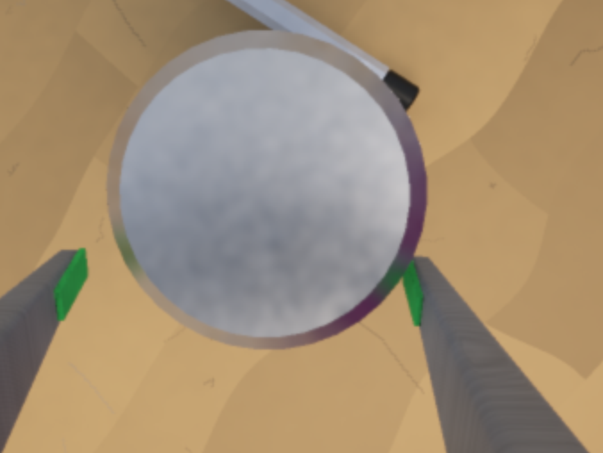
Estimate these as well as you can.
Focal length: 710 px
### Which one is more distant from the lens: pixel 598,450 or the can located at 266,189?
Probably pixel 598,450.

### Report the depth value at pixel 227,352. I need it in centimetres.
Roughly 27.5 centimetres.

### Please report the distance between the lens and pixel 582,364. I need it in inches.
That's 10.6 inches.

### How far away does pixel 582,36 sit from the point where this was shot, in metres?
I'd say 0.250 metres.

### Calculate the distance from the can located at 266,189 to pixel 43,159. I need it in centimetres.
Around 15.5 centimetres, point to point.

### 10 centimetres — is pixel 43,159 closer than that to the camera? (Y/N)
N.

